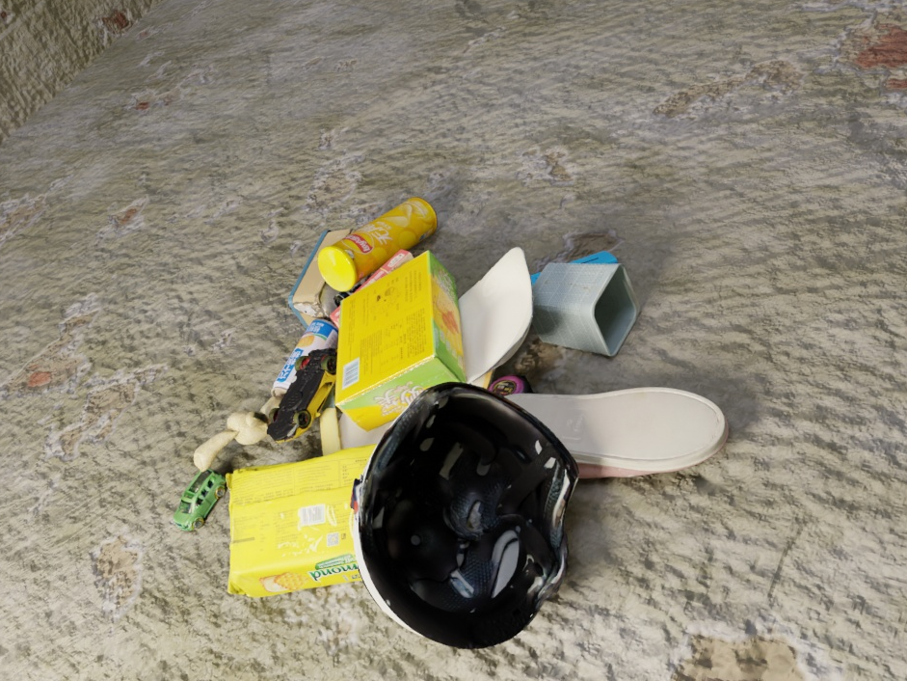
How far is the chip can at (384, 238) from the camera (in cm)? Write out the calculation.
Edge pixels: (322, 277), (433, 208)
Actual size across the view ≈ 20.1 cm
Size in the image = √((433 - 322)² + (277 - 208)²) = 131 px
Focal length ≈ 880 px
Depth = focal length × actual size / size in the image = 880 × 20.1 / 131 = 135.0 cm
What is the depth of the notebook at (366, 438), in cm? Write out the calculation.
Edge pixels: (339, 429), (489, 385)
Actual size across the view ≈ 20.3 cm
Size in the image = √((489 - 339)² + (429 - 385)²) = 156 px
Depth = focal length × actual size / size in the image = 880 × 20.3 / 156 = 114.5 cm
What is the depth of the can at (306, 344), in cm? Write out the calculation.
Edge pixels: (271, 391), (337, 330)
Actual size across the view ≈ 13.3 cm
Size in the image = √((337 - 271)² + (391 - 330)²) = 90 px
Depth = focal length × actual size / size in the image = 880 × 13.3 / 90 = 130.0 cm
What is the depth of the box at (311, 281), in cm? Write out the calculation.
Edge pixels: (325, 231), (305, 326)
Actual size across the view ≈ 15.3 cm
Size in the image = √((325 - 305)² + (326 - 231)²) = 97 px
Depth = focal length × actual size / size in the image = 880 × 15.3 / 97 = 138.8 cm
